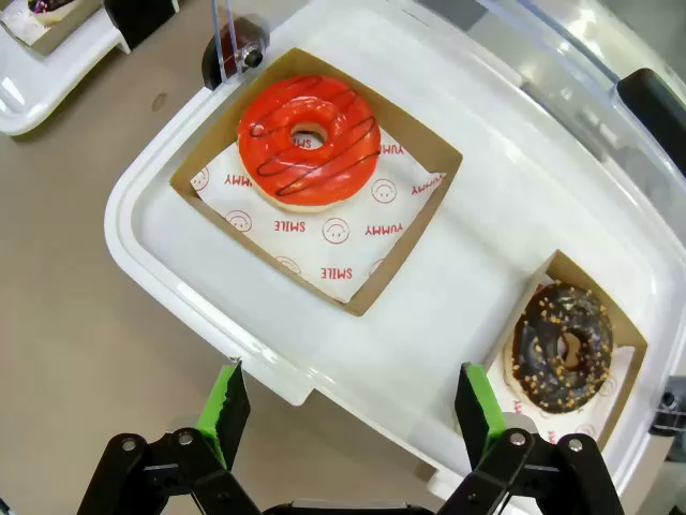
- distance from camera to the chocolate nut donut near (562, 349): 24 cm
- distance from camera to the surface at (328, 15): 27 cm
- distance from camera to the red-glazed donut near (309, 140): 25 cm
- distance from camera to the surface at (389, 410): 24 cm
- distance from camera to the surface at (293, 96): 23 cm
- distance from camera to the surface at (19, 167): 23 cm
